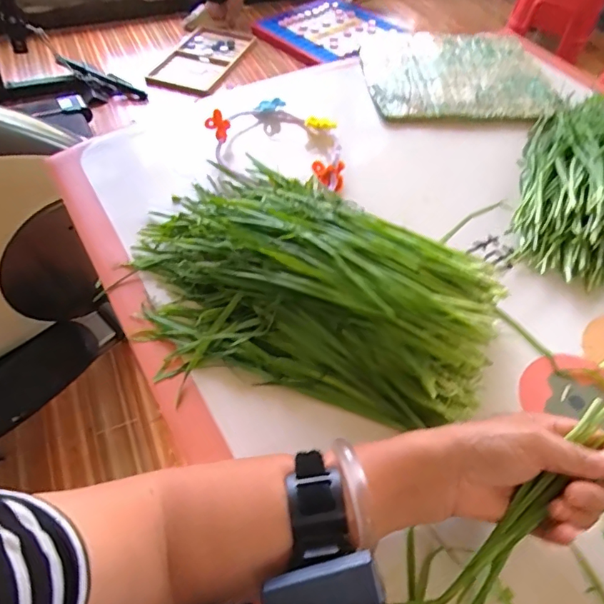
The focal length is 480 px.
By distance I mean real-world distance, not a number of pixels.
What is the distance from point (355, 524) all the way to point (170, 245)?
319 mm

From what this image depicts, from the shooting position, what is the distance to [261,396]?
415mm

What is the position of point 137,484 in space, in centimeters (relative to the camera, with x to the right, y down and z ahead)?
(-10.4, 11.5, 30.2)

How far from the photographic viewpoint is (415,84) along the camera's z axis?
0.70 metres

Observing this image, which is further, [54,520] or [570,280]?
[570,280]

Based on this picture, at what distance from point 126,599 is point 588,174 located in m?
0.57

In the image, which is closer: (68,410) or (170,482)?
(170,482)

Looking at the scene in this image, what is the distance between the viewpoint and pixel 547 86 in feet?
2.36

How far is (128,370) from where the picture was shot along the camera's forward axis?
109.6 centimetres

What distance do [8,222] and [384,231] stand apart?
730 mm

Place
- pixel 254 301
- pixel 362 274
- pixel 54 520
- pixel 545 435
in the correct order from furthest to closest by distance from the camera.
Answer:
pixel 254 301 → pixel 362 274 → pixel 545 435 → pixel 54 520

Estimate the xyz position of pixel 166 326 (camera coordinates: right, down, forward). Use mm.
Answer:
(-125, 23, 442)

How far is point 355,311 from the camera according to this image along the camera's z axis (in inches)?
15.59

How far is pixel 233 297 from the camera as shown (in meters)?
0.44

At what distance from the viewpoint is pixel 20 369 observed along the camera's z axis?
0.97 meters

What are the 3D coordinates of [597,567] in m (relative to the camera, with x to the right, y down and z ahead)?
(0.210, 0.189, 0.341)

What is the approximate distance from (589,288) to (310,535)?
0.37 metres

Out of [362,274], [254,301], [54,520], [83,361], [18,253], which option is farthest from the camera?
[83,361]

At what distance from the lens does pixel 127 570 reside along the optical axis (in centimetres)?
26.4

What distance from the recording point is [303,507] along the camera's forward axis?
0.30m

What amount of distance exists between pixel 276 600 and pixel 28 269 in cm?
85.7

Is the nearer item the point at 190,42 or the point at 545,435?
the point at 545,435

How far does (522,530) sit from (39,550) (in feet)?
0.92
